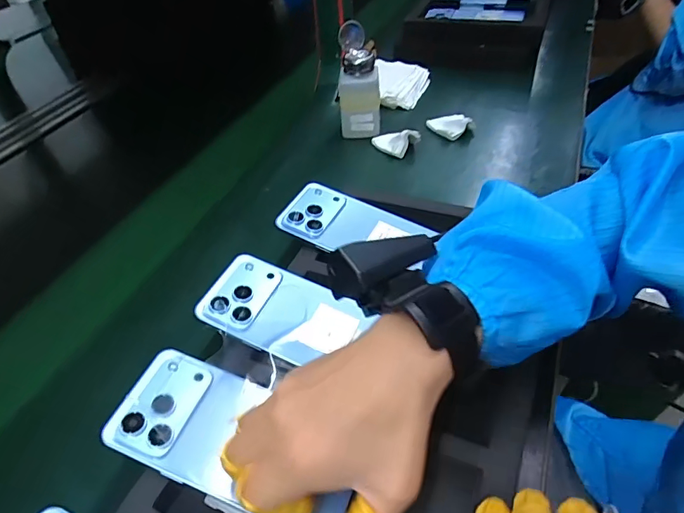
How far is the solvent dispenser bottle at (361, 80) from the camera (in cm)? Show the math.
Edge pixels: (356, 20), (355, 139)
True size ≈ 15.2 cm
Apparent size = √((356 - 355)² + (139 - 20)²) = 119 px
Focal length ≈ 450 px
Depth = focal length × true size / apparent size = 450 × 15.2 / 119 = 57.5 cm
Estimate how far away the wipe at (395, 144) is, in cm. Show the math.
Edge pixels: (371, 144), (420, 134)
True size ≈ 6.5 cm
Apparent size = √((420 - 371)² + (144 - 134)²) = 50 px
Depth = focal length × true size / apparent size = 450 × 6.5 / 50 = 58.5 cm
